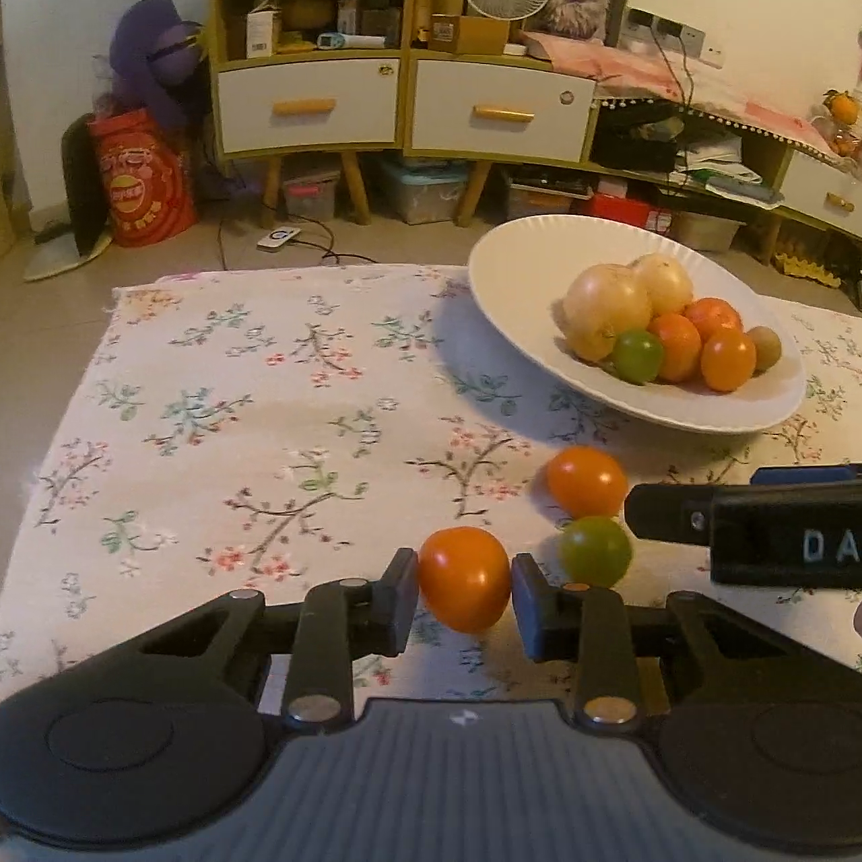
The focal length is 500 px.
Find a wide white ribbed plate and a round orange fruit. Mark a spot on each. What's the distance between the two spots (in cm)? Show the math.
Wide white ribbed plate: pixel (520, 256), depth ≈ 29.5 cm
Round orange fruit: pixel (464, 580), depth ≈ 14.4 cm
Difference across the image ≈ 16.1 cm
Depth difference = 29.5 − 14.4 = 15.1 cm
Distance = √(difference across the image² + depth difference²) = √(16.1² + 15.1²) = 22.1 cm
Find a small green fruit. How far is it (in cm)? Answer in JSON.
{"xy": [595, 551], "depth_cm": 18.1}
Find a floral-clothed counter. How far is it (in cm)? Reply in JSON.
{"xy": [244, 425], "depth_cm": 22.1}
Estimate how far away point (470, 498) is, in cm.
21.5
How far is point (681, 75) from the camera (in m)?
0.805
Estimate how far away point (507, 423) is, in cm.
24.7
